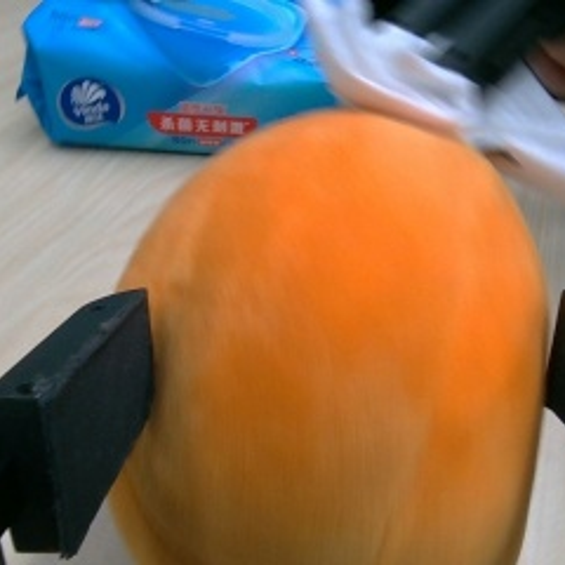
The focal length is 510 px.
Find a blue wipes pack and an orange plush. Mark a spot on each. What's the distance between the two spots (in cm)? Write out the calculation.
Blue wipes pack: pixel (158, 76), depth ~ 27.3 cm
Orange plush: pixel (335, 264), depth ~ 8.5 cm
Offset across the image ~ 13.6 cm
Depth offset = 27.3 - 8.5 = 18.8 cm
Total distance = sqrt(offset across the image**2 + depth offset**2) = sqrt(13.6**2 + 18.8**2) = 23.2 cm
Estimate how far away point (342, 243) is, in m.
0.086
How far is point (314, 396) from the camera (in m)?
0.081
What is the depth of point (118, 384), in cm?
8.2
